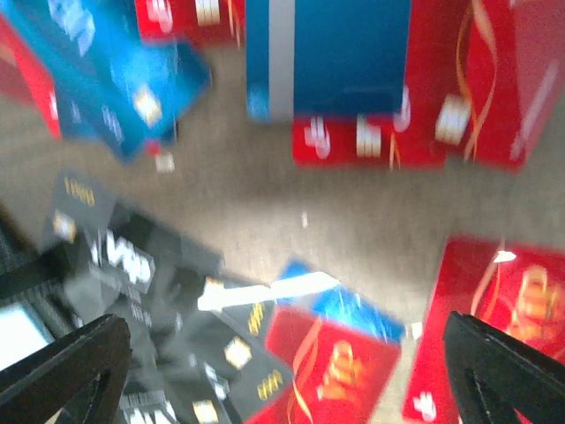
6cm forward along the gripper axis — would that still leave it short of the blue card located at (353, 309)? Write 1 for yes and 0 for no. 0
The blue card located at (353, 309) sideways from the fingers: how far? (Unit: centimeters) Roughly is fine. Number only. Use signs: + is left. -3
